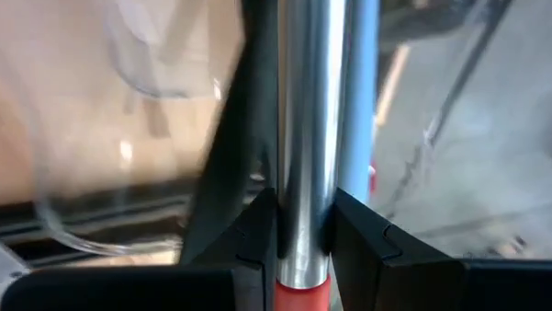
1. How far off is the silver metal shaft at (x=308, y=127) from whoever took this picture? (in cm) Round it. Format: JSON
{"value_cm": 8}
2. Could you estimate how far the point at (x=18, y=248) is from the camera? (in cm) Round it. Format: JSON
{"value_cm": 24}
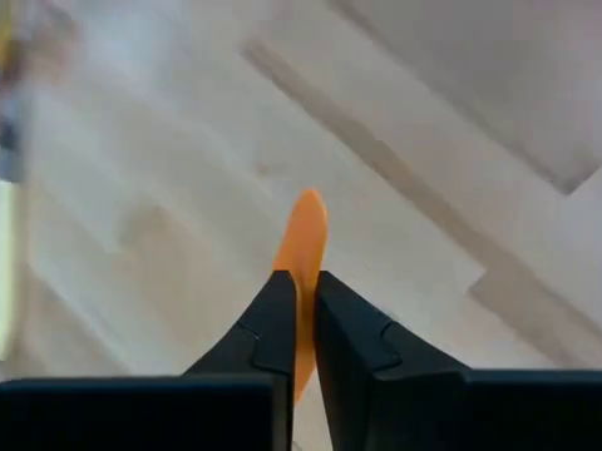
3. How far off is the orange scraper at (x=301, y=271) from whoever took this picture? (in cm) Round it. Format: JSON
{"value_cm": 10}
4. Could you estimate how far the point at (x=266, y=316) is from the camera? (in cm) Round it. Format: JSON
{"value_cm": 8}
